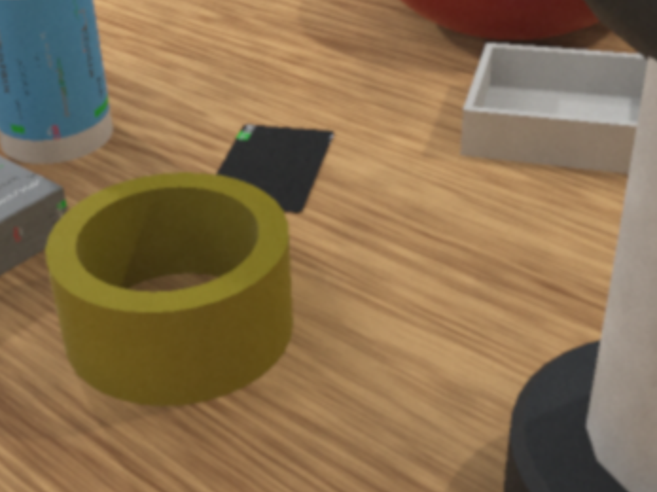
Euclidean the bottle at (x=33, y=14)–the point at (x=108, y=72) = 145 mm
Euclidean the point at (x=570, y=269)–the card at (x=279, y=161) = 167 mm
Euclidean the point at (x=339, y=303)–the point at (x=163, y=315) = 103 mm
